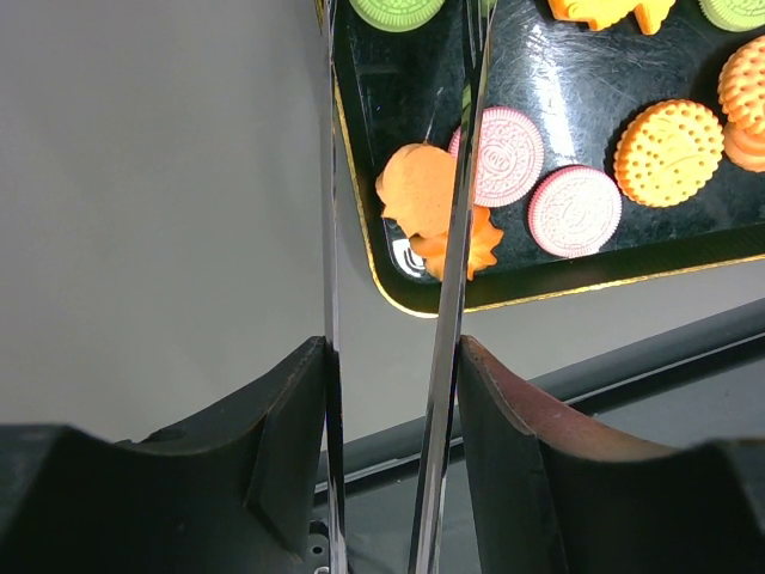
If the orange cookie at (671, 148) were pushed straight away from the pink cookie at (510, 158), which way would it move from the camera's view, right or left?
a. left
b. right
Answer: b.
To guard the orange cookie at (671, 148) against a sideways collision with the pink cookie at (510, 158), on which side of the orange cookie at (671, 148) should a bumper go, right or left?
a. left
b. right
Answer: a.
